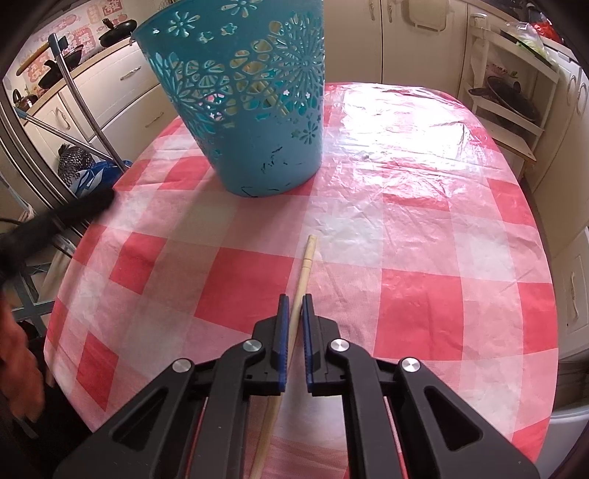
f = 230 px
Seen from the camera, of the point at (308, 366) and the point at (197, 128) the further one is the point at (197, 128).
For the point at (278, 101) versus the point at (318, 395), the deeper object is the point at (278, 101).
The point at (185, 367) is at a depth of 0.063 metres.
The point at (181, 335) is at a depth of 0.127 metres.
